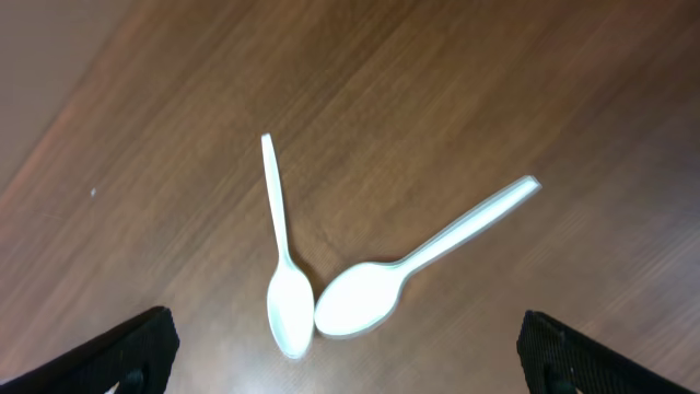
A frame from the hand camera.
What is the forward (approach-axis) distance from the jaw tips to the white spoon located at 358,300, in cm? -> 11.3 cm
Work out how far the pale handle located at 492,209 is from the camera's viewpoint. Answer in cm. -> 22.8 cm
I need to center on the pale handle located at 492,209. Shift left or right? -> right
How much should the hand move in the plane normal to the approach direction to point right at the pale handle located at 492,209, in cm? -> 9.3 cm right, 3.1 cm down
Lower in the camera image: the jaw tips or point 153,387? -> point 153,387
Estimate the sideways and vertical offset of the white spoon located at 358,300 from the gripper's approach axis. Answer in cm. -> 0.7 cm right, 8.9 cm down
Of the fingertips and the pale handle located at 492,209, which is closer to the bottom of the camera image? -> the fingertips
